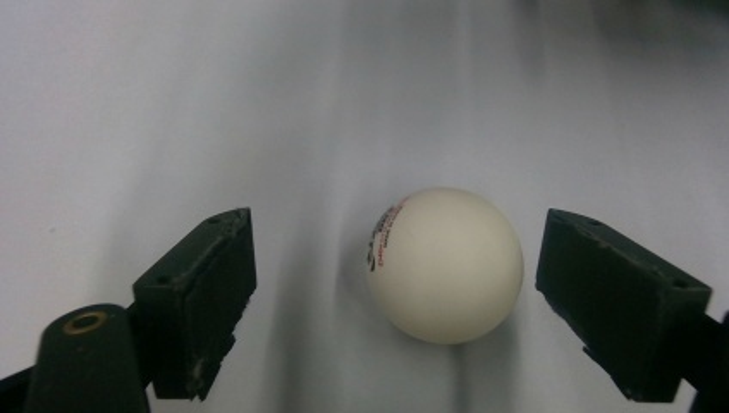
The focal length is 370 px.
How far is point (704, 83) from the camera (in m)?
0.147
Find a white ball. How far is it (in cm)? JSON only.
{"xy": [446, 265], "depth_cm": 8.2}
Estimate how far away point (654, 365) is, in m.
0.063
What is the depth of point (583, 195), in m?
0.130
